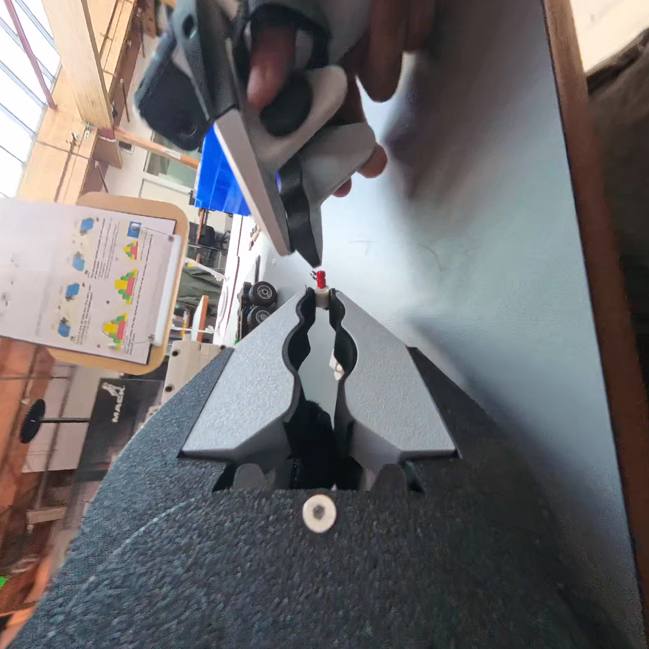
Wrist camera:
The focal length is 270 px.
**How far does the small white round Lego bush at (321, 296) lie from the point of view of this shot?**
It's roughly 13.4 centimetres from the lens.

**Between the small white round Lego bush at (321, 296) and the point at (481, 279), what's the distance?**
Around 6.8 centimetres, point to point.

**The point at (400, 397) — depth?**
The camera is 7.8 centimetres from the point at (400, 397).

**Which one is closer up, the point at (47, 472) or the point at (575, 83)?**
The point at (575, 83) is the nearer one.

**How far back from the lens is the point at (619, 178)?**
Looks like 17.7 centimetres.

**Seen from the camera, which is farther off, the point at (367, 389) or the point at (481, 279)?**
Probably the point at (481, 279).

**Based on this photo, what's the distance between the point at (619, 178) and the point at (589, 512)?**
Around 21.8 centimetres, point to point.

**Depth to the point at (589, 512), please.**
The point at (589, 512) sits about 6.9 centimetres away.

